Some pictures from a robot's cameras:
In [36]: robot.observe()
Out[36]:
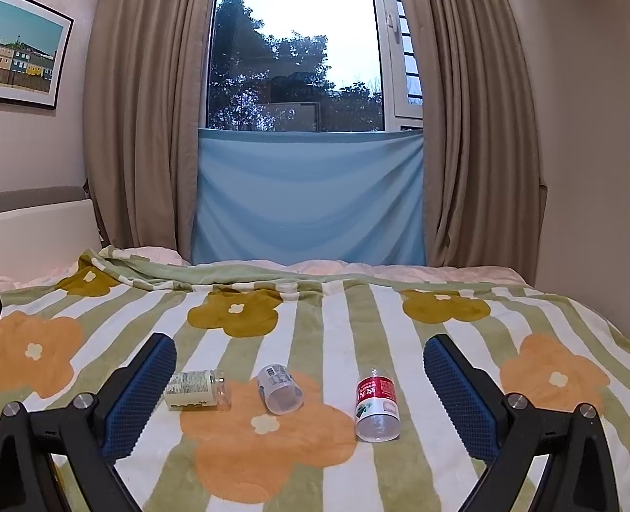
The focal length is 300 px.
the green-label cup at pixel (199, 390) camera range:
0.410 metres.
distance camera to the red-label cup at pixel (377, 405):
0.374 metres.
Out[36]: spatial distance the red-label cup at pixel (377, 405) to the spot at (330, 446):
0.089 metres.
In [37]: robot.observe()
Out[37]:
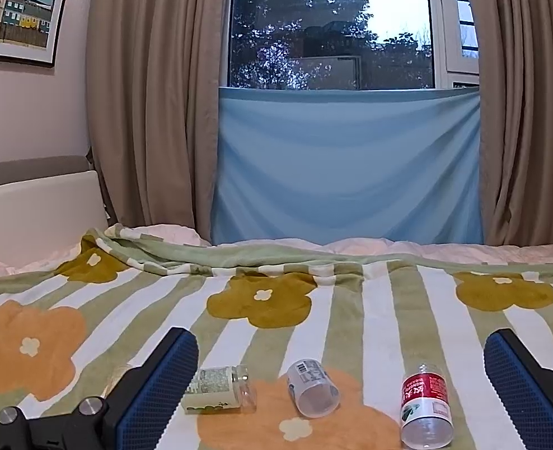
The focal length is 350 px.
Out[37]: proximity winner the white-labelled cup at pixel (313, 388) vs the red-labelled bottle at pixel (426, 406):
The red-labelled bottle.
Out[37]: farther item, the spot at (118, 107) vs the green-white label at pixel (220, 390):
The spot at (118, 107).
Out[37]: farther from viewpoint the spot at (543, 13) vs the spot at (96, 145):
The spot at (96, 145).
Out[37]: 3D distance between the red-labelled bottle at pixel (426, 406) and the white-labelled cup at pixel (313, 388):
0.148 metres.
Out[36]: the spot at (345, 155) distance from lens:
1.264 metres.
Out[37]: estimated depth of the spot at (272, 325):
0.675 metres.
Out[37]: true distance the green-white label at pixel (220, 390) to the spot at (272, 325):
0.256 metres.
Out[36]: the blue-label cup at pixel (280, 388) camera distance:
0.423 metres.
